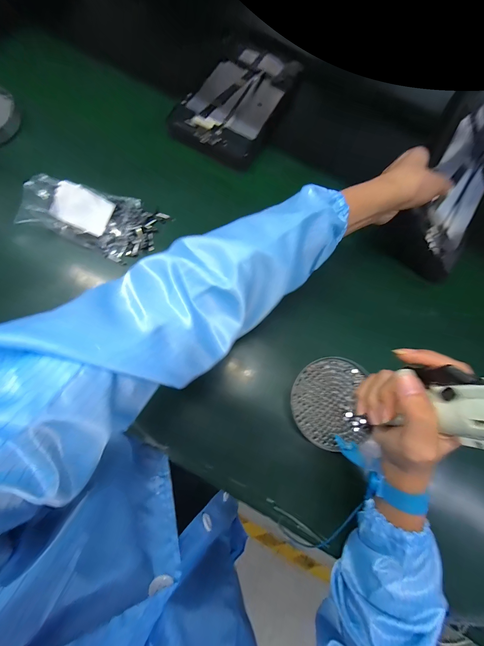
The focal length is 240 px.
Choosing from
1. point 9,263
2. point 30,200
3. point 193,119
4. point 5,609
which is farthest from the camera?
point 9,263

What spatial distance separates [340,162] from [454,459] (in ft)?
2.60

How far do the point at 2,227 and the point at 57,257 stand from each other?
0.418 feet

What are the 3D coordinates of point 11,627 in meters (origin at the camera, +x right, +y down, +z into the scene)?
(-0.103, 0.136, 0.109)

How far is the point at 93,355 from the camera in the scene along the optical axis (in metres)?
0.14

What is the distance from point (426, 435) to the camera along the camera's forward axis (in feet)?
0.57

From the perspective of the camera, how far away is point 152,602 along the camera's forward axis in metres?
0.17

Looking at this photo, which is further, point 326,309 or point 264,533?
point 264,533

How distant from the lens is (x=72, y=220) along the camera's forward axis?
1.103 ft

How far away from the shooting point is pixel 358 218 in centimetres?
26.5

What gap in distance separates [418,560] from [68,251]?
83.3 cm

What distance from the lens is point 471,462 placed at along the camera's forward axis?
554mm

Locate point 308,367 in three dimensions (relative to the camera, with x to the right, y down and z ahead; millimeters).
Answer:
(91, 60, 332)

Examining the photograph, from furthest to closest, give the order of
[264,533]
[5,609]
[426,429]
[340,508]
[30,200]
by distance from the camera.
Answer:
[264,533] → [30,200] → [340,508] → [426,429] → [5,609]

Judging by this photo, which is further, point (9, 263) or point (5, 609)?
point (9, 263)

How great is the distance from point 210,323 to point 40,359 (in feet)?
0.36

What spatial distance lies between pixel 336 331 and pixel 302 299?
0.08m

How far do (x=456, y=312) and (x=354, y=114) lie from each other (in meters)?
0.57

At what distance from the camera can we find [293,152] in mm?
638

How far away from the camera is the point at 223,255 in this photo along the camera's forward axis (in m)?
0.20

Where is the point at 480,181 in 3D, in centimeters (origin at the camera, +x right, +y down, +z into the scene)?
(35.9, -21.3, 36.9)

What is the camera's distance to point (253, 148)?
417 mm
